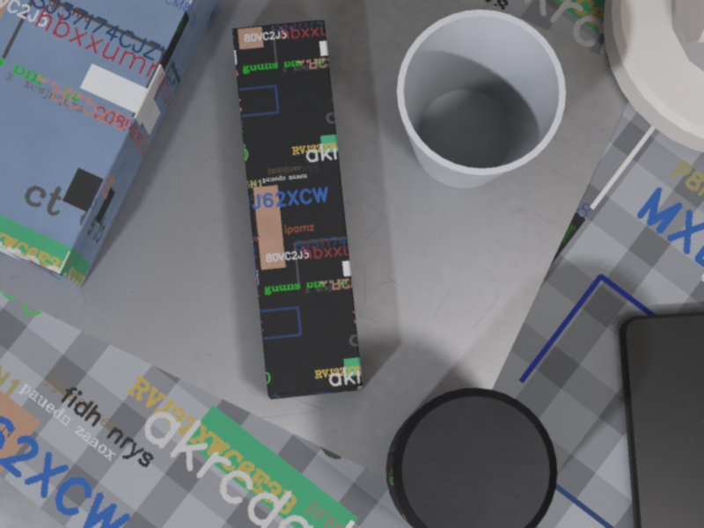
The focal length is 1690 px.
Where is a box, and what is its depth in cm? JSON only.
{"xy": [297, 209], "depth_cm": 84.1}
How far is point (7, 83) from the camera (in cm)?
81.9
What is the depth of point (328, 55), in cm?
89.0
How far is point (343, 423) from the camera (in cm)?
86.6
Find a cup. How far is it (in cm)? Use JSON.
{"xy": [480, 96], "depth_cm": 88.4}
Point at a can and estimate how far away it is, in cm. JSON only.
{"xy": [472, 463], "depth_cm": 75.5}
